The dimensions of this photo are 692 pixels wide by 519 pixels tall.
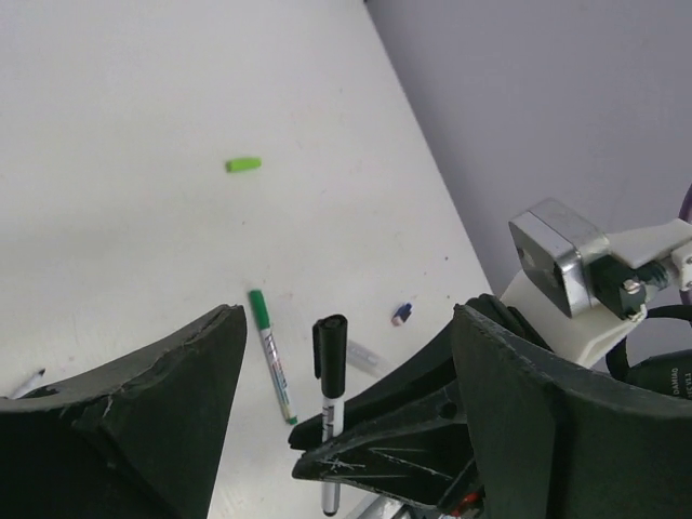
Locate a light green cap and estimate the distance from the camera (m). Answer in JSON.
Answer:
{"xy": [243, 164], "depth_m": 0.479}

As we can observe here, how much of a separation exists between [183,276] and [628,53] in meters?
0.636

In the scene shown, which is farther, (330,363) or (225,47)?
(225,47)

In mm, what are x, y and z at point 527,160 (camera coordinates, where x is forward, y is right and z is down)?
(691, 296, -169)

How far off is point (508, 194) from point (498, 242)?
0.088 m

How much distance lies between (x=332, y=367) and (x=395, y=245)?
17.35 inches

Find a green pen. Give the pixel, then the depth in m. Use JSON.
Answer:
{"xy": [273, 369], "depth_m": 0.428}

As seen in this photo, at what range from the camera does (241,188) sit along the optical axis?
1.561ft

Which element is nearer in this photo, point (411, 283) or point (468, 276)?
point (411, 283)

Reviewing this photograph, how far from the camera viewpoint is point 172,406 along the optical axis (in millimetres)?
89

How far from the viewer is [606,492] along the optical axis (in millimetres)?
62

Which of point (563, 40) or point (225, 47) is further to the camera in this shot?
point (563, 40)

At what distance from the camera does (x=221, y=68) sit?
0.508 metres

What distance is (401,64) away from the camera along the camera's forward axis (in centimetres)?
80.0

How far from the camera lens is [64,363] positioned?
323mm

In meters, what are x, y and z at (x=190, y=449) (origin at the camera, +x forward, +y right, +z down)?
(0.100, -0.037, 0.044)

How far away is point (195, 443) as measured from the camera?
0.103 metres

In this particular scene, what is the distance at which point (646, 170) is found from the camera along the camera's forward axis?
586 millimetres

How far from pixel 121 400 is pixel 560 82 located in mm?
728
